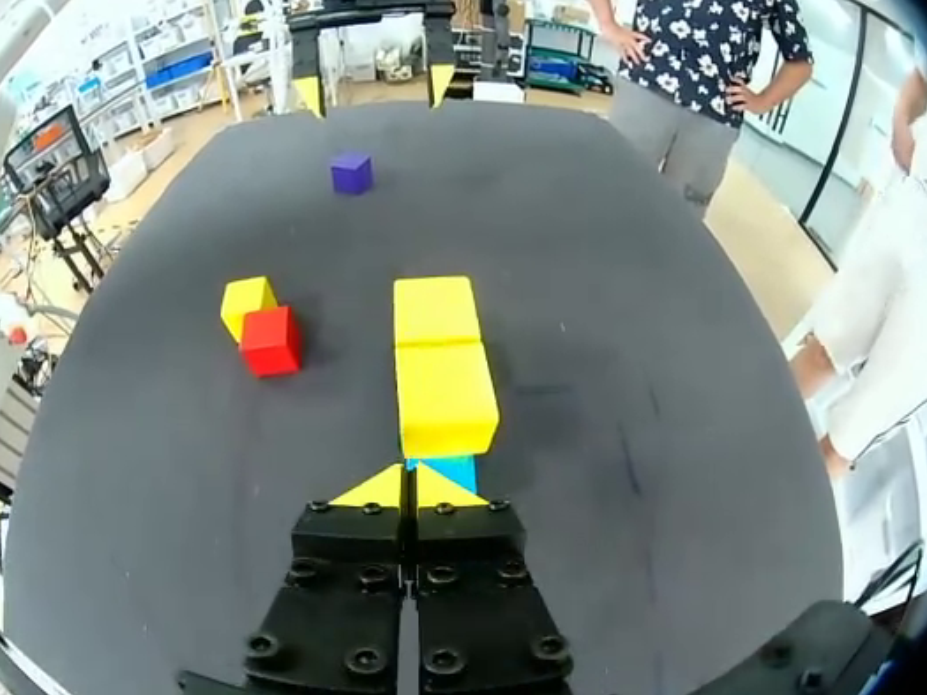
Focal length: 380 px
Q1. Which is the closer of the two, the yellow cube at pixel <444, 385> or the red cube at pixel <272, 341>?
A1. The yellow cube.

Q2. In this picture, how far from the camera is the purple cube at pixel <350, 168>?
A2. Around 12.9 inches.

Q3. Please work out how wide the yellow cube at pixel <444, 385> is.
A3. Around 1.1 inches.

